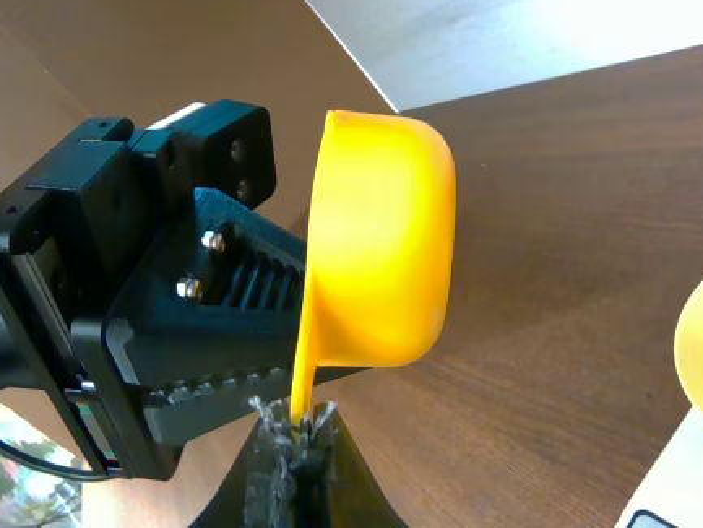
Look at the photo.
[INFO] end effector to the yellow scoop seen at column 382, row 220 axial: 2.1 centimetres
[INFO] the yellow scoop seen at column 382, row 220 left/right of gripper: right
